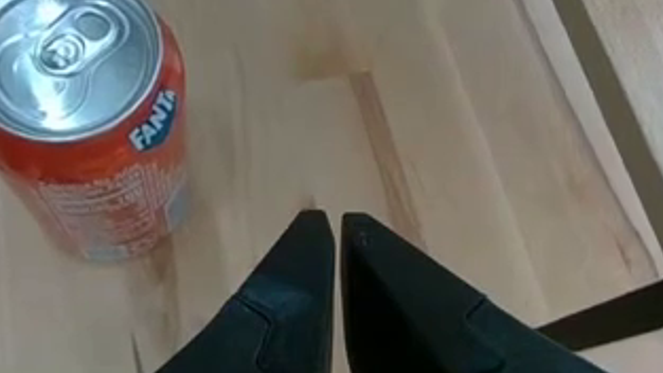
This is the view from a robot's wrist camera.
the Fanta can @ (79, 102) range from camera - 0.179 m.
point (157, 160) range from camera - 0.204 m.
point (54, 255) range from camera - 0.281 m.
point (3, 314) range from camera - 0.270 m.
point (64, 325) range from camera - 0.273 m.
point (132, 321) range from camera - 0.279 m.
